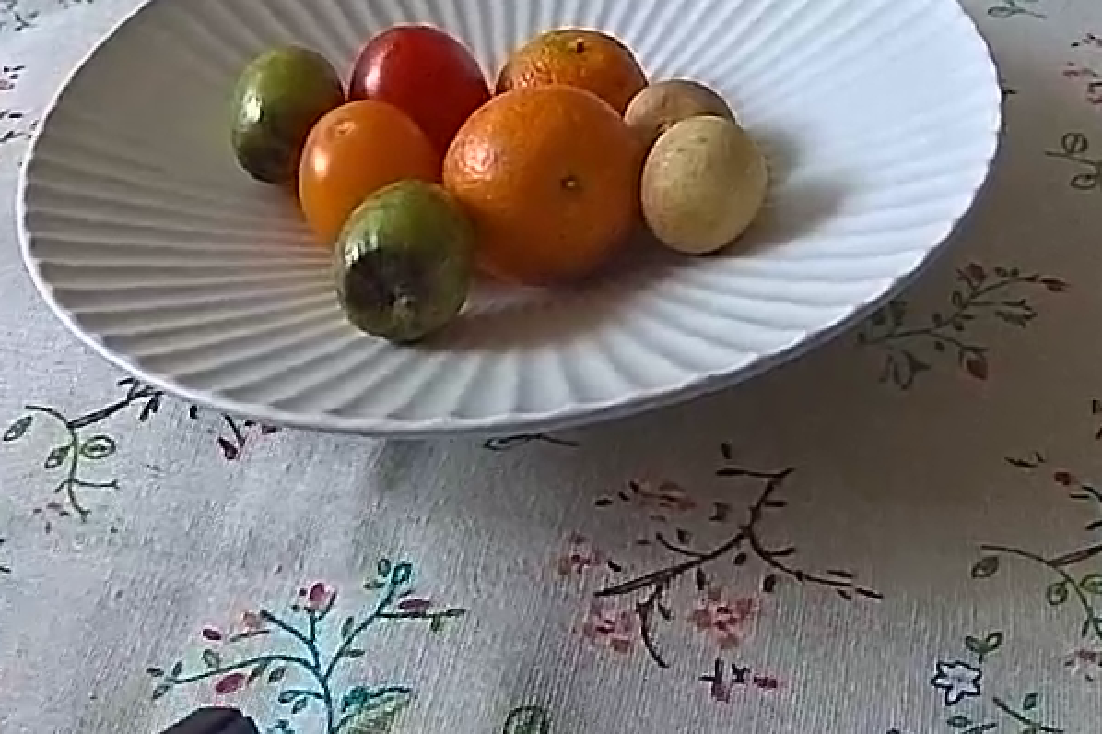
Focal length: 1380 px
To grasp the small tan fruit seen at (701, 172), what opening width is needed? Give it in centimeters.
2.4 cm
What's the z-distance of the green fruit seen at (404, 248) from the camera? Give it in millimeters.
243 mm
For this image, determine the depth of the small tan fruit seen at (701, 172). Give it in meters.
0.261 m
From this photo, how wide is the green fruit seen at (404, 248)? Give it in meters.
0.025 m
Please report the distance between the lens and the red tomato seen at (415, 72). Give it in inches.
11.4 in
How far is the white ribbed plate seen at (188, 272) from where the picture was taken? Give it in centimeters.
26.0 cm
